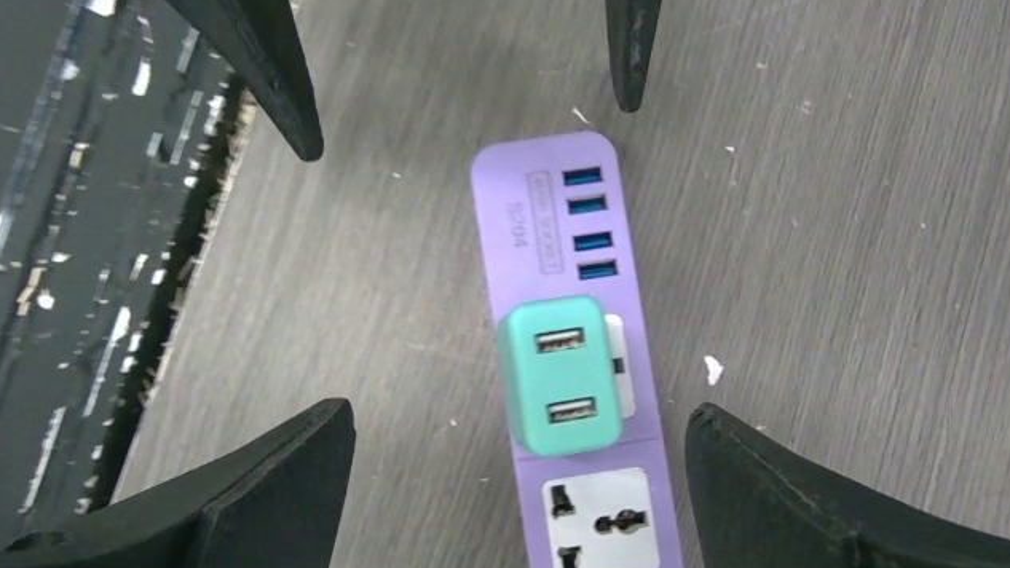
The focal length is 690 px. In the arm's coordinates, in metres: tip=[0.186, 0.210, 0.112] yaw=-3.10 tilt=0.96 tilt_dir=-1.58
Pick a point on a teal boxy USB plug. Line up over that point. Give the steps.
Teal boxy USB plug: pixel (557, 369)
Where the gripper would land: (507, 412)
Offset right in the picture: about 0.012 m
Offset up in the picture: about 0.010 m
Picture right, in the arm's axes = (cos(yaw), sin(yaw)) = (cos(-3.10), sin(-3.10)) = (-0.999, -0.042)
Picture up, in the arm's axes = (-sin(yaw), cos(yaw)) = (0.042, -0.999)
Move = offset right * picture right + offset up * picture up = 0.012 * (-0.999, -0.042) + 0.010 * (0.042, -0.999) = (-0.012, -0.010) m
New position = tip + move = (0.186, 0.210) + (-0.012, -0.010) = (0.174, 0.200) m
Length of the move = sqrt((-0.012)^2 + (-0.010)^2) = 0.016 m
Already lined up (within 0.02 m)? 0.016 < 0.02, so yes
